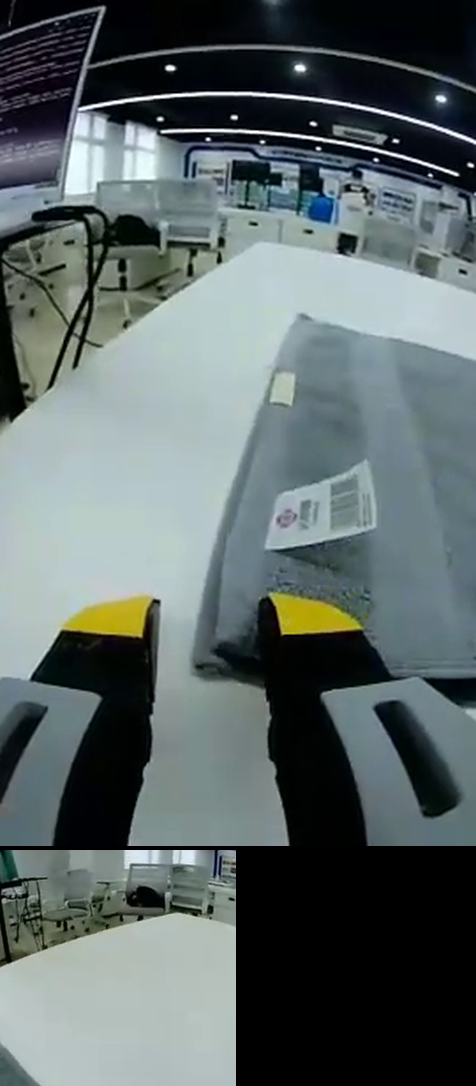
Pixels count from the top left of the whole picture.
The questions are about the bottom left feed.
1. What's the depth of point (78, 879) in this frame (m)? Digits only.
3.150
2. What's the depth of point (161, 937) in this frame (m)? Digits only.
0.569
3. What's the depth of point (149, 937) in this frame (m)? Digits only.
0.570
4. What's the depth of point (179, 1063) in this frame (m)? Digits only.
0.204
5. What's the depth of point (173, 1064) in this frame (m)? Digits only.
0.203
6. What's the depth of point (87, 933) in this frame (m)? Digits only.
3.338
